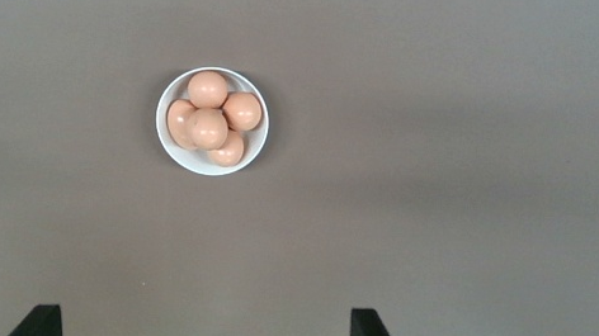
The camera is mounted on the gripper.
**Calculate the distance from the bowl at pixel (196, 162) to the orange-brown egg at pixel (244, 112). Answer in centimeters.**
8.4 cm

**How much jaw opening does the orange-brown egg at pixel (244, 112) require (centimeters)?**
3.9 cm

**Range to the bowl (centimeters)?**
54.6 cm

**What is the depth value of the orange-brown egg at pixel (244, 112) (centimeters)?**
51.2 cm

